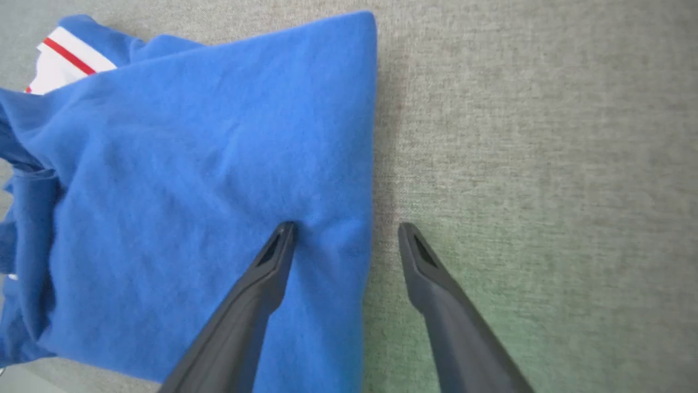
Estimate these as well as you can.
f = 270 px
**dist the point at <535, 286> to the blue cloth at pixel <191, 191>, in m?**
0.132 m

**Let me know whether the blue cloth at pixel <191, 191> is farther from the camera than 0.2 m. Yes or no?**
no

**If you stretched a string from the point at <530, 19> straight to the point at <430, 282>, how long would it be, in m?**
0.114 m

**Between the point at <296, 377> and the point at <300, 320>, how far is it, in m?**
0.021 m

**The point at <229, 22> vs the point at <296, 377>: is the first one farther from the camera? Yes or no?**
yes

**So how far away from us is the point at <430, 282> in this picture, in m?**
0.077 m

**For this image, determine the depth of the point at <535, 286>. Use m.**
0.094 m

